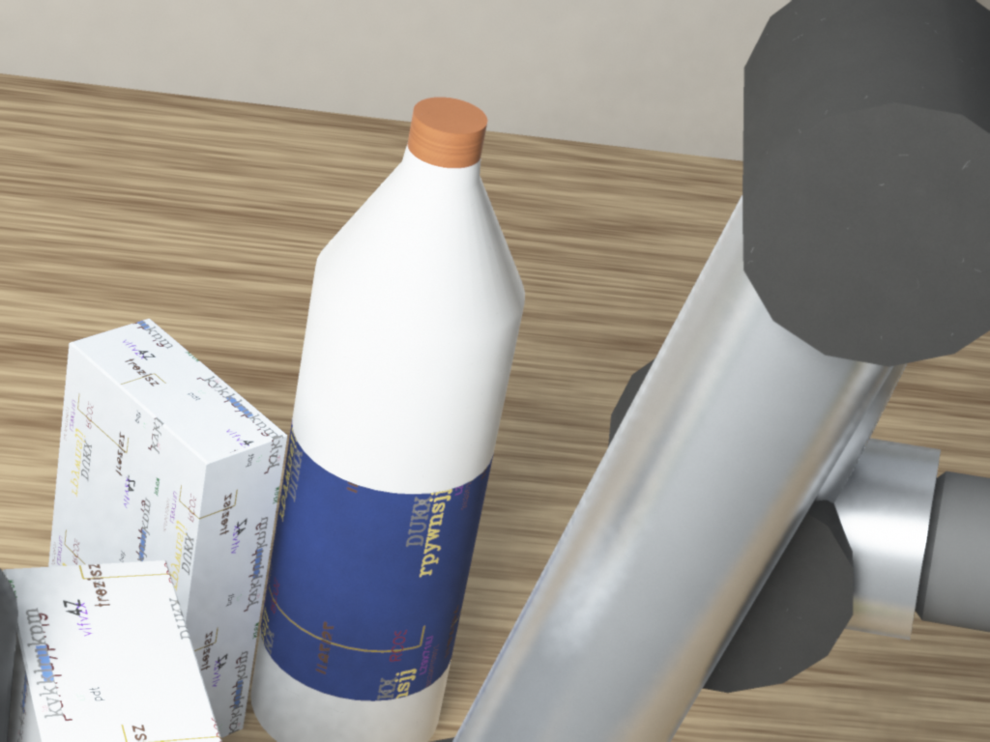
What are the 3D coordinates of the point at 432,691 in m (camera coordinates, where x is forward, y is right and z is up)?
(1.167, -0.028, -0.144)

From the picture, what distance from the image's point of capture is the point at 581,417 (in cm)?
143.2

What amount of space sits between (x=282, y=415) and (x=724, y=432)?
1.988ft

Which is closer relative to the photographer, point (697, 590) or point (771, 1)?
point (697, 590)

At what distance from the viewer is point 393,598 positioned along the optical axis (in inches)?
43.87

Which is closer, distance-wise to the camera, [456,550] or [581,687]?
[581,687]

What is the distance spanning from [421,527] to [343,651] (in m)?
0.075

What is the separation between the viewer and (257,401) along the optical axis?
1.393 metres

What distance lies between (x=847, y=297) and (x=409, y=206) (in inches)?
12.29

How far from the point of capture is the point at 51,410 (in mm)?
1355

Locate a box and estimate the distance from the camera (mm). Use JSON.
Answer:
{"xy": [171, 491], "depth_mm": 1085}

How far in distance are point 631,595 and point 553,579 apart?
37 millimetres

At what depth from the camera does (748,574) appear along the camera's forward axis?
84.4cm

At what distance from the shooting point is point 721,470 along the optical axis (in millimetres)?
815

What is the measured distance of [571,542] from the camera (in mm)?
865

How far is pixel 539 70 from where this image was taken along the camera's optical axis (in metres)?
1.670

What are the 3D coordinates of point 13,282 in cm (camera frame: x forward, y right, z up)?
(144.9, -26.9, 4.9)

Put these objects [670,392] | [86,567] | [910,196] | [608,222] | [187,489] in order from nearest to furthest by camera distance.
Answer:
1. [910,196]
2. [670,392]
3. [86,567]
4. [187,489]
5. [608,222]
